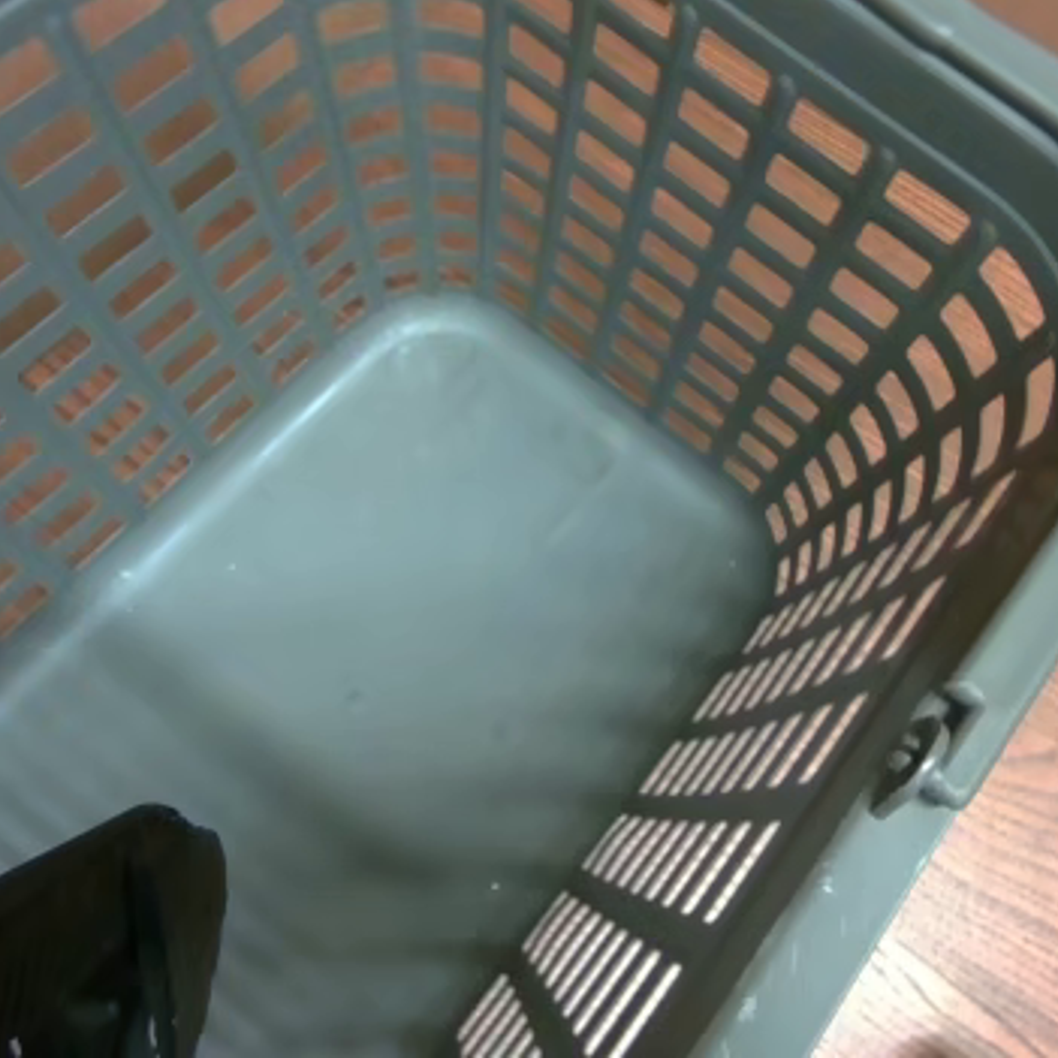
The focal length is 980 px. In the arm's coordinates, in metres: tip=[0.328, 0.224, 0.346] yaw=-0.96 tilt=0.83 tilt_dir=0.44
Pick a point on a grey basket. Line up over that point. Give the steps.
Grey basket: at (459, 399)
Going straight down, the gripper lands at: (525, 880)
Offset right in the image ~ -0.043 m
Offset up in the image ~ 0.214 m
Image right, in the arm's axes = (cos(yaw), sin(yaw)) = (cos(-0.96), sin(-0.96)) = (0.574, -0.819)
Image up, in the arm's axes = (-sin(yaw), cos(yaw)) = (0.819, 0.574)
Move = offset right * image right + offset up * image up = -0.043 * (0.574, -0.819) + 0.214 * (0.819, 0.574) = (0.151, 0.158) m
Target = tip + move = (0.328, 0.224) + (0.151, 0.158) = (0.479, 0.382) m
Length of the move = sqrt(0.151**2 + 0.158**2) = 0.219 m
Lined up before the move (within 0.02 m)? 0.219 >= 0.02, so no
